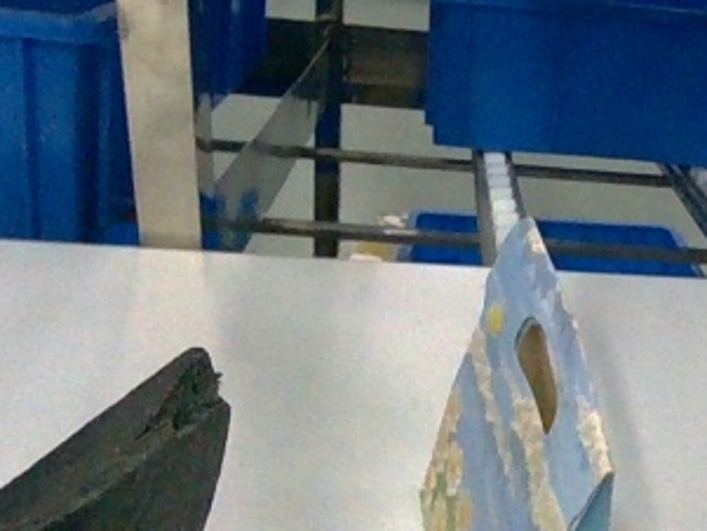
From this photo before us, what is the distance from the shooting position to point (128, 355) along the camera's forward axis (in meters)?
0.529

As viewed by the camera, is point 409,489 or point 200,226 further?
point 200,226

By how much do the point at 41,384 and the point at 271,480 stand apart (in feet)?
0.448

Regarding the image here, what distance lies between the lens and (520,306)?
13.07 inches

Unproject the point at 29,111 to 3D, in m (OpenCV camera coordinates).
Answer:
(-0.204, -0.100, 0.645)

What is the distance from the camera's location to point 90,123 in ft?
2.167

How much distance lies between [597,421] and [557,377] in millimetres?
31

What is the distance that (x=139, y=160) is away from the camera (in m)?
0.572

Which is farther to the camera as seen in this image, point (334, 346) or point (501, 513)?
point (334, 346)

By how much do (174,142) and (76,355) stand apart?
127 mm

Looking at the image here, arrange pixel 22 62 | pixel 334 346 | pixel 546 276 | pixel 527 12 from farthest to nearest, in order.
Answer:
pixel 527 12, pixel 22 62, pixel 334 346, pixel 546 276

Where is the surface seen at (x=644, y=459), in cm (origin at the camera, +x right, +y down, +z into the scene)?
(14.2, 9.6, 45.7)

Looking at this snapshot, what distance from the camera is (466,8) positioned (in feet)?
3.069

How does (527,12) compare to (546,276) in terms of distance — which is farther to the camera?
(527,12)

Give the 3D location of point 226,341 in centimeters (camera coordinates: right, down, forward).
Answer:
(-6.6, 4.0, 53.6)

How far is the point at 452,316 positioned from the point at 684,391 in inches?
5.44

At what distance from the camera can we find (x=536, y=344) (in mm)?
316

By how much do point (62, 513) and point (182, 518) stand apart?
0.068 ft

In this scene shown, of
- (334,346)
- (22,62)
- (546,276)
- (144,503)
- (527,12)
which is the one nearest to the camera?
(144,503)

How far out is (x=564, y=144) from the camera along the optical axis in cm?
99.1

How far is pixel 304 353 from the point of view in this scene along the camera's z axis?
528 millimetres

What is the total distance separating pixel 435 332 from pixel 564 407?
25.8 centimetres

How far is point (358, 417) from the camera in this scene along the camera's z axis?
488 mm
